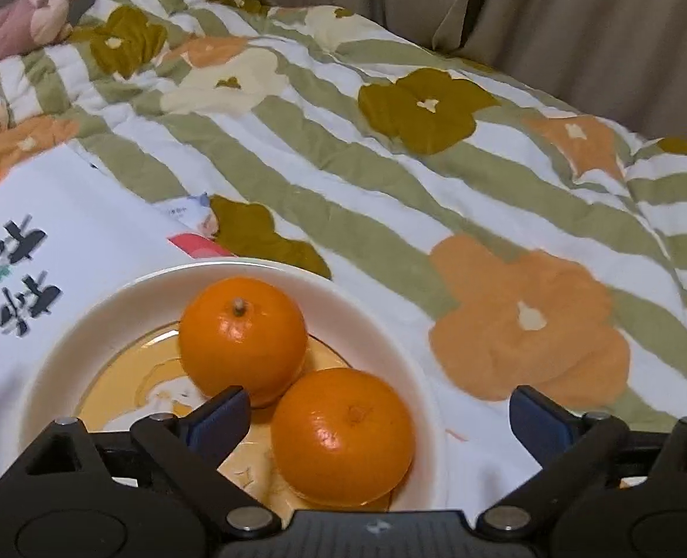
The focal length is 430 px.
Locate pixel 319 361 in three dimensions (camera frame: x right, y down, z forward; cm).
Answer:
(-1.2, 4.2, 22.0)

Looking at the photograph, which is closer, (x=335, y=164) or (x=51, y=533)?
(x=51, y=533)

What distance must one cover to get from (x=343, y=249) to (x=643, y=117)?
2.939ft

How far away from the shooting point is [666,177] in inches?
26.53

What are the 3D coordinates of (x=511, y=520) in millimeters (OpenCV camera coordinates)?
(24, 36, 54)

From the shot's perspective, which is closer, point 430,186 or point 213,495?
point 213,495

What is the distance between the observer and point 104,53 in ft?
2.715

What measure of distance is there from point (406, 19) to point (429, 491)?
1.125 meters

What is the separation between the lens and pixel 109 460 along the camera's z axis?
79mm

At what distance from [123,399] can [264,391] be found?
0.268ft

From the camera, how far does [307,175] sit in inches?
25.62

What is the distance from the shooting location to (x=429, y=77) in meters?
0.807

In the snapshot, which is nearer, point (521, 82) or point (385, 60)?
point (385, 60)

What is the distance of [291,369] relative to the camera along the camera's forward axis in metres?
0.187

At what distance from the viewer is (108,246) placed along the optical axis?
0.908 ft

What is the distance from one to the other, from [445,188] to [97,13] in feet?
3.576

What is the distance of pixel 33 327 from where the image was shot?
0.226 metres

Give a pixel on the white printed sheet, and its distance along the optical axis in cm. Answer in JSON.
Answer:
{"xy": [77, 208], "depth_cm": 30.1}
